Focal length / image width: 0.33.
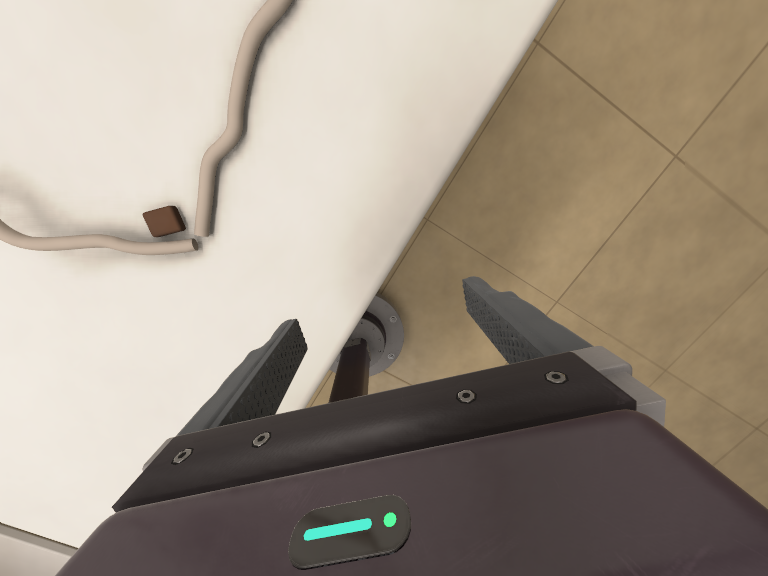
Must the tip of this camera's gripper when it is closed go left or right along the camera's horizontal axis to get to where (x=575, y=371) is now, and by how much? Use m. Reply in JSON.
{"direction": "right", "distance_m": 0.045}

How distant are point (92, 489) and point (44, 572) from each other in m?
0.870

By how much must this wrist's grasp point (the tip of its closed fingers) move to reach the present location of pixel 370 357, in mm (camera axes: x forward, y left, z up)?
(769, 45, -222)

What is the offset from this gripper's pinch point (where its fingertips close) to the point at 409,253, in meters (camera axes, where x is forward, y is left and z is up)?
(0.820, -0.094, 0.143)

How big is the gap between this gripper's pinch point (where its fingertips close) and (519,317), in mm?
92

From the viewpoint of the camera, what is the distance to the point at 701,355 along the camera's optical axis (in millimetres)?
1145

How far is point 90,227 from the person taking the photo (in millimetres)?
267

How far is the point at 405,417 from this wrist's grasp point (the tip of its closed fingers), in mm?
123

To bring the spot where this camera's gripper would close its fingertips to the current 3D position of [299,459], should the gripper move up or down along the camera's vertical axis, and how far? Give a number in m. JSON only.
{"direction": "down", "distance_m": 0.018}

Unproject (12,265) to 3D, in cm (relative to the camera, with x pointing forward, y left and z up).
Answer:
(27.6, 37.1, 2.2)

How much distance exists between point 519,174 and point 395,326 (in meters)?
0.679

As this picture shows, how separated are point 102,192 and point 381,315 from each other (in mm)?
828

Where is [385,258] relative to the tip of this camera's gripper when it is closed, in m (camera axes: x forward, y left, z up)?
(0.095, -0.003, 0.048)

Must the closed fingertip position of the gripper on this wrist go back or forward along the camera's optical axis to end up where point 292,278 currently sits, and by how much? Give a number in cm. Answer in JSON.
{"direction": "forward", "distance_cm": 10.0}

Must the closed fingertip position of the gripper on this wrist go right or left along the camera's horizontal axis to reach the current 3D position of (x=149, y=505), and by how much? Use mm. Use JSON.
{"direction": "left", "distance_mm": 47}

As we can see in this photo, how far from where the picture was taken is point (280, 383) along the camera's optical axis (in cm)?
14.2

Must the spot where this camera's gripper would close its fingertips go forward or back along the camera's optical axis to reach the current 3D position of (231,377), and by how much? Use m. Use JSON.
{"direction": "back", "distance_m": 0.060}

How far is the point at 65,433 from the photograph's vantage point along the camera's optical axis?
0.335m

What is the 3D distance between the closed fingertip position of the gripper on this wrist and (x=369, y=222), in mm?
119

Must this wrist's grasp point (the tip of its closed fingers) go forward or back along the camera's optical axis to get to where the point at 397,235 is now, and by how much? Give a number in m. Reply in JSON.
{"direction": "forward", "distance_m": 0.089}
